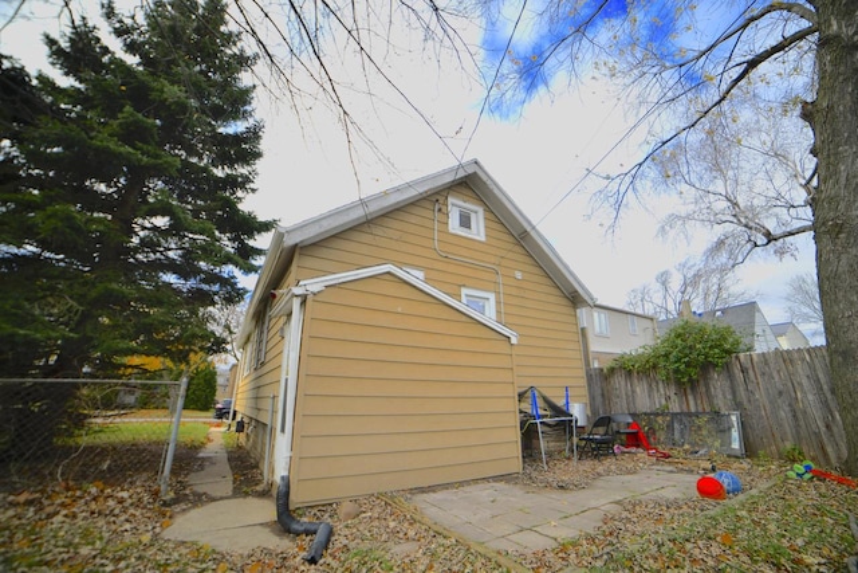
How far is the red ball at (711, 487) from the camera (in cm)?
420.7
